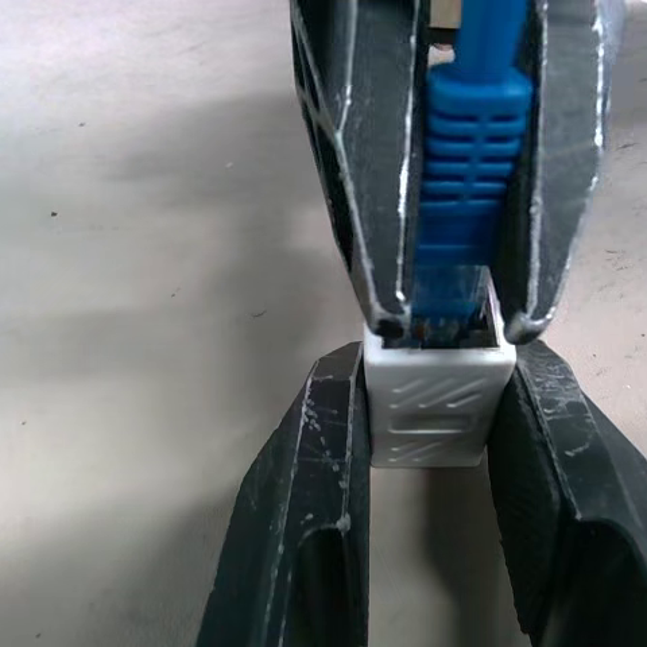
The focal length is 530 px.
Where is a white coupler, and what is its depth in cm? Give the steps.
Position in the image: (434, 403)
Edges: (367, 389), (508, 377)
Size in the image = √((508 − 367)² + (389 − 377)²) = 142 px
Real size ≈ 2.1 cm
Distance from the camera = focal length × real size / size in the image = 530 × 2.1 / 142 = 7.8 cm
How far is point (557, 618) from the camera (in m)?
0.065
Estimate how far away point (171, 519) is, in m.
0.083
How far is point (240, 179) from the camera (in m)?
0.138
